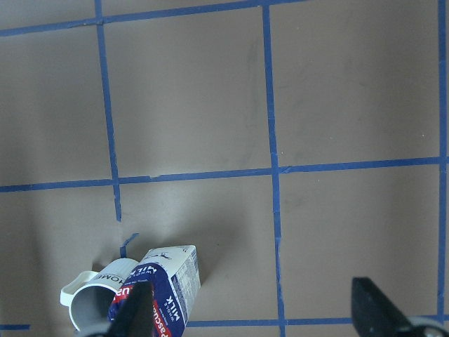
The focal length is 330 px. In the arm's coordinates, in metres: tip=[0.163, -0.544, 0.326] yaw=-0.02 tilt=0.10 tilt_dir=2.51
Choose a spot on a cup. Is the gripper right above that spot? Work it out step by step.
Cup: at (88, 296)
Where the gripper would land: (253, 195)
Gap right in the picture ≈ -0.239 m
Gap up in the picture ≈ -0.139 m
Picture right, in the arm's axes = (cos(yaw), sin(yaw)) = (cos(-0.02), sin(-0.02)) = (1.000, -0.020)
Picture up, in the arm's axes = (-sin(yaw), cos(yaw)) = (0.020, 1.000)
Move = gap right × picture right + gap up × picture up = -0.239 × (1.000, -0.020) + (-0.139) × (0.020, 1.000) = (-0.242, -0.134) m
Goal = tip + move = (0.163, -0.544) + (-0.242, -0.134) = (-0.079, -0.678) m
Length of the move = √((-0.242)² + (-0.134)²) = 0.277 m
Lined up (within 0.02 m)? 0.277 ≥ 0.02, so no
